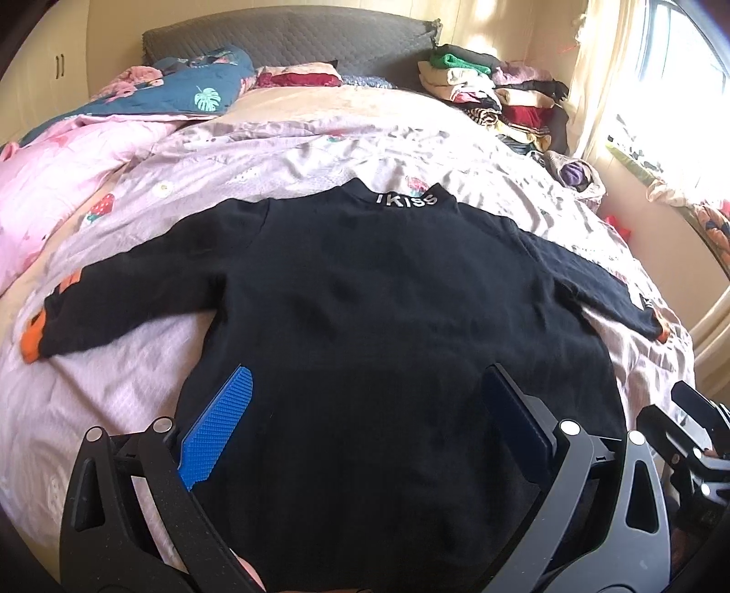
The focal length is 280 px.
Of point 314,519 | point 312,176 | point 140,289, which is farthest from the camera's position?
point 312,176

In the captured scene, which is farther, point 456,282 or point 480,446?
point 456,282

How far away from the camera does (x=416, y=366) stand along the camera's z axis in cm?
20.5

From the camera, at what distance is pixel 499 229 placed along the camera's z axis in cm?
36.8

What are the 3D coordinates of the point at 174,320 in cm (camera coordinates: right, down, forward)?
(-17.2, 2.7, 21.2)

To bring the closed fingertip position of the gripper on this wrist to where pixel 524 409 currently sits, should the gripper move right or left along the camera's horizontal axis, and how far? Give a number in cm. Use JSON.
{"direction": "right", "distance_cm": 5.2}

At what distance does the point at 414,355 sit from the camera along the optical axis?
21.5cm

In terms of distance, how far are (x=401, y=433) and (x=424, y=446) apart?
0.062 feet

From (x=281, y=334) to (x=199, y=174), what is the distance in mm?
364

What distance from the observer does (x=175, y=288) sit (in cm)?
21.6

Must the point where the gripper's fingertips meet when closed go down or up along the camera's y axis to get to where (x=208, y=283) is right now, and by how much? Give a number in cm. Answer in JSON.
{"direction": "up", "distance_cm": 4.2}

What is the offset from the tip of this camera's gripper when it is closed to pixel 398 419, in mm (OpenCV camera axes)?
(23, 54, 49)

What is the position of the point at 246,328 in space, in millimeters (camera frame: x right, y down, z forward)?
(-94, 30, 210)

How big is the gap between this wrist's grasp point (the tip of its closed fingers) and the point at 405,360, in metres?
0.087

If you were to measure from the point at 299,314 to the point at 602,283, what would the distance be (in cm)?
44.6

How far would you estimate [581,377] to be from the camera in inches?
8.44

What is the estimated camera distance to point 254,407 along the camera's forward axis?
0.168 metres

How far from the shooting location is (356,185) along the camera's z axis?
37.0 centimetres

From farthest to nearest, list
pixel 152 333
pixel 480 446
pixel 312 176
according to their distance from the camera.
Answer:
pixel 312 176, pixel 152 333, pixel 480 446

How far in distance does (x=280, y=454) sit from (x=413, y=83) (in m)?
2.170

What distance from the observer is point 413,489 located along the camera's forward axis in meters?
0.152

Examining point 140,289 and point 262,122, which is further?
point 262,122

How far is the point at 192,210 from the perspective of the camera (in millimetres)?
318

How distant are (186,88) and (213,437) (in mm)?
1013

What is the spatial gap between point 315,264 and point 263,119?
0.704 metres

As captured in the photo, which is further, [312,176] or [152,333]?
[312,176]

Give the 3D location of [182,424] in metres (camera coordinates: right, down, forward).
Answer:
(-0.056, 0.041, 0.066)
